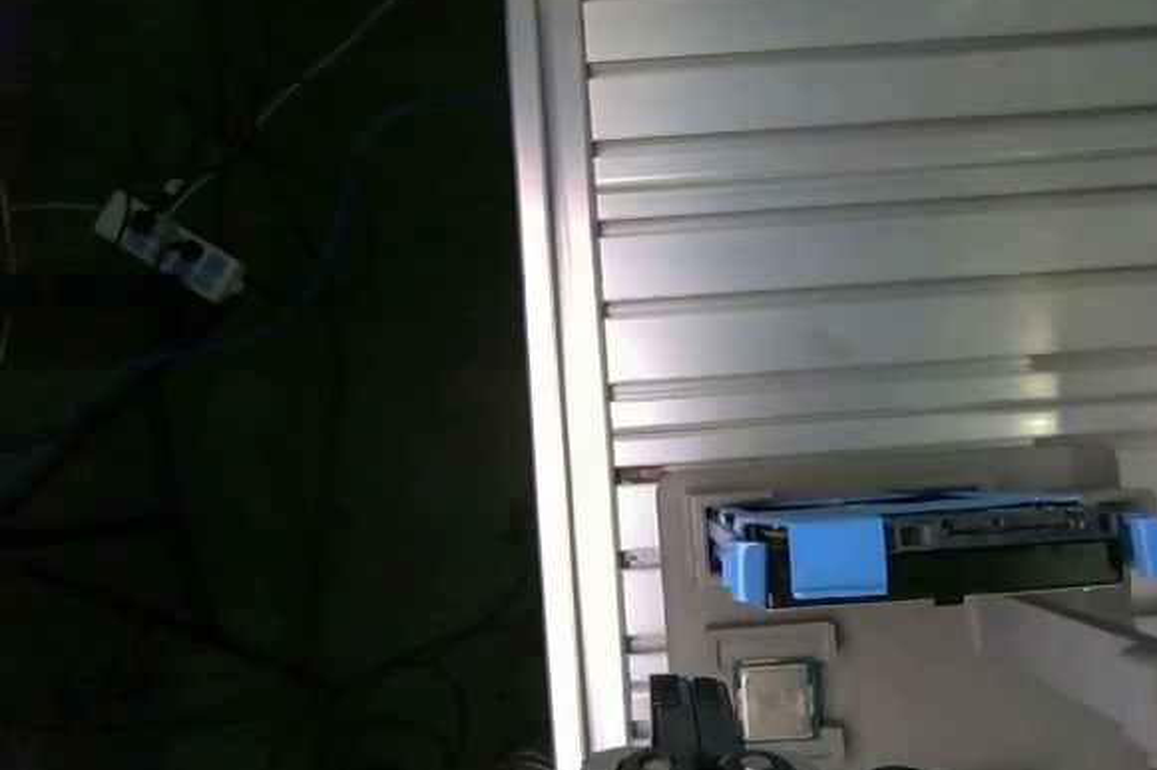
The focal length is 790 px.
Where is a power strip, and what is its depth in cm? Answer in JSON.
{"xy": [126, 223], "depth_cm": 115.8}
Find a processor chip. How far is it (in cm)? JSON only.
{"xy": [777, 691], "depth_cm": 34.7}
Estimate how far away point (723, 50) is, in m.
0.38
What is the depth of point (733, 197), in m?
0.38
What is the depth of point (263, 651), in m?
1.17
